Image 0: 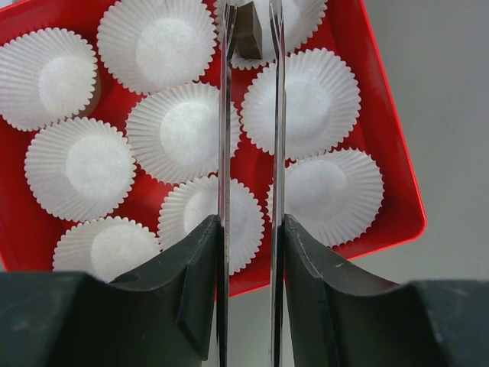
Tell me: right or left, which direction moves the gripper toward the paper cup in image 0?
Left.

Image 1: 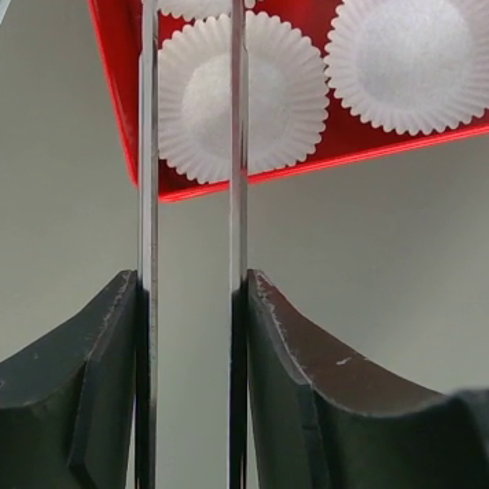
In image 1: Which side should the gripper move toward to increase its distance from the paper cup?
Left.

